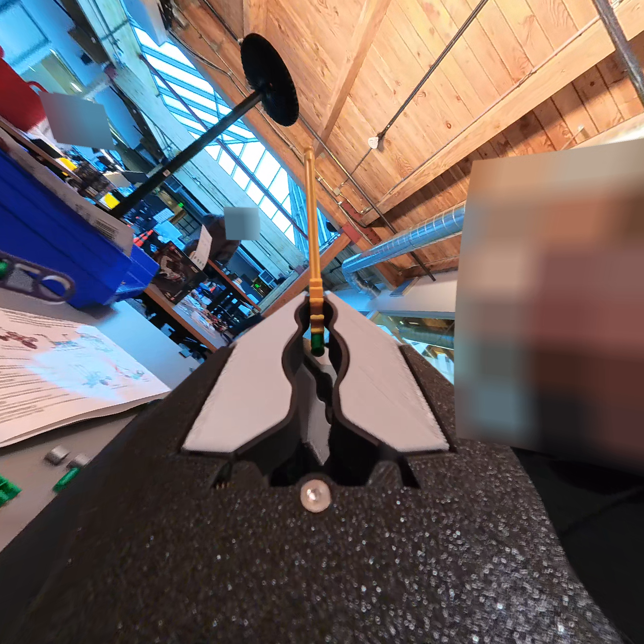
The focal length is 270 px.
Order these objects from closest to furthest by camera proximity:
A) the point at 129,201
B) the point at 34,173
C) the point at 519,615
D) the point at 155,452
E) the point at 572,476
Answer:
the point at 519,615 → the point at 155,452 → the point at 572,476 → the point at 34,173 → the point at 129,201

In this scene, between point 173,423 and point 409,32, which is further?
point 409,32

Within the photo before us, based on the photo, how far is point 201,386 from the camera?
0.259ft

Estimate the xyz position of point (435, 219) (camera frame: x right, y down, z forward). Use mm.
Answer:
(1033, -933, 2459)

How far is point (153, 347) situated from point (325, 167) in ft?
14.50

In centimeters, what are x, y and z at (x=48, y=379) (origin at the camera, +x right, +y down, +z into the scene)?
(-22.9, 4.8, 22.6)

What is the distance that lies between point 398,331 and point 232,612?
4733 mm

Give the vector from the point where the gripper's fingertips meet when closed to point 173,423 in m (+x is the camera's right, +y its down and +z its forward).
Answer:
(-0.038, 0.041, -0.083)

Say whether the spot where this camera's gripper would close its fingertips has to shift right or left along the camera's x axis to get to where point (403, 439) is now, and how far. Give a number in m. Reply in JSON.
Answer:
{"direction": "right", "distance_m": 0.019}

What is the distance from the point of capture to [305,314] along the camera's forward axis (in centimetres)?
11.8

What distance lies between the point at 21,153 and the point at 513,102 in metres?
2.57

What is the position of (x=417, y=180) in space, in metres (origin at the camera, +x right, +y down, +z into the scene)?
(1.030, -1.530, 2.917)

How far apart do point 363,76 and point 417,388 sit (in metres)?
3.73

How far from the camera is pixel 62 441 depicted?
207mm

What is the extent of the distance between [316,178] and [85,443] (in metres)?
4.57

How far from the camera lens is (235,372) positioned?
0.08 meters

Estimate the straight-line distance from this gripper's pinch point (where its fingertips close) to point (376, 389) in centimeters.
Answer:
8.3

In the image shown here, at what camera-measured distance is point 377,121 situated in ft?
10.12

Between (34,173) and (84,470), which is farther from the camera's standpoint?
(34,173)

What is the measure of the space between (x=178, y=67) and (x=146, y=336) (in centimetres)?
677.4

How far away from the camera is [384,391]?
77 millimetres

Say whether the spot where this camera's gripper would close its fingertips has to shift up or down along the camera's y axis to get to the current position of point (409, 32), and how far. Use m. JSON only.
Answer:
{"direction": "up", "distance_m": 2.360}

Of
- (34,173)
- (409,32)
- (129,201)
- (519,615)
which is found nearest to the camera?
(519,615)

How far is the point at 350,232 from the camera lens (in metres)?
4.35

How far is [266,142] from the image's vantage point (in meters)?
3.97

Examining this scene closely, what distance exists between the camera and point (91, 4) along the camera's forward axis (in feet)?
14.19
